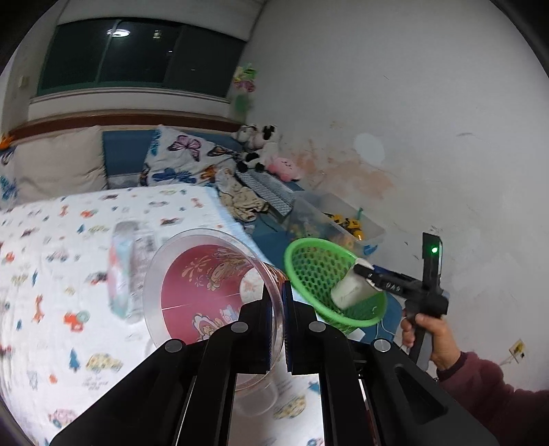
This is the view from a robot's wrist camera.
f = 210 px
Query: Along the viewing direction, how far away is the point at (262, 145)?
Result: 1.35 m.
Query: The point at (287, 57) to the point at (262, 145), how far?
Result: 0.82 m.
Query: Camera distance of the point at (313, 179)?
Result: 1.28 m.
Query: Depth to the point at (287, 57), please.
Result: 1.25 m.
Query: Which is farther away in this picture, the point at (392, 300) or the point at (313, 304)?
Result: The point at (392, 300).
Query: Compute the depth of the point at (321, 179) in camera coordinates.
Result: 1.24 m.
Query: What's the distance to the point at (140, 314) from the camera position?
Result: 0.24 m.
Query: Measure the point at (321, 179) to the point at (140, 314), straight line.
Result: 1.20 m.
